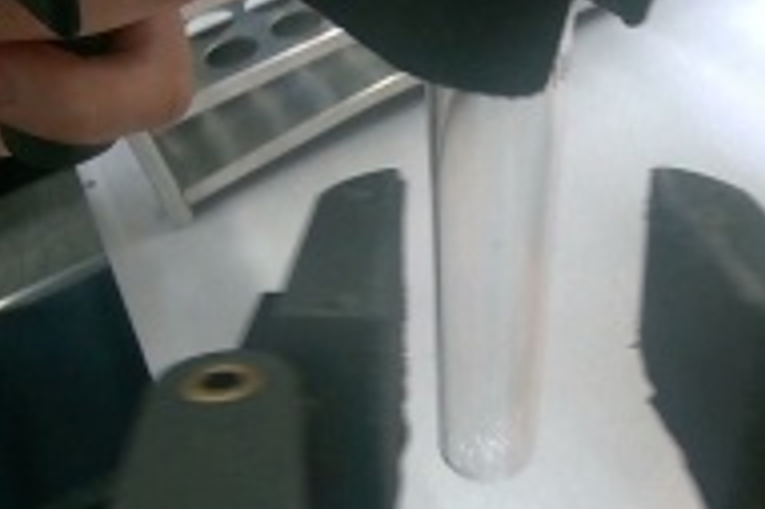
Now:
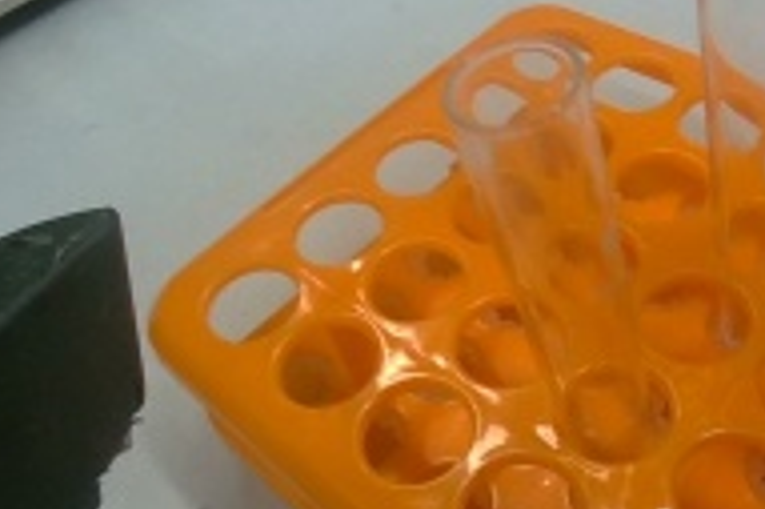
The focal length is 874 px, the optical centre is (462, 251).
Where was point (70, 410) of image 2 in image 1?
on the gripper
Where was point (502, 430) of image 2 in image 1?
out of view
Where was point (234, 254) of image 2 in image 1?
out of view
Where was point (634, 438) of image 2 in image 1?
out of view
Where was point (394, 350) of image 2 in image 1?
out of view
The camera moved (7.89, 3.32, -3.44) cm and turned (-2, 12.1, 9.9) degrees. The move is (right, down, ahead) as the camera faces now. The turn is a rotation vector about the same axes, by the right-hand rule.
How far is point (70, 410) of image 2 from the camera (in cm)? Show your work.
Same point in image 1: it moves with the camera, so can't triangulate
Depth by eye ≈ 7.8 cm
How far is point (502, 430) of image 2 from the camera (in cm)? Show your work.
Same point in image 1: out of view, so can't triangulate
Depth by eye ≈ 13.8 cm
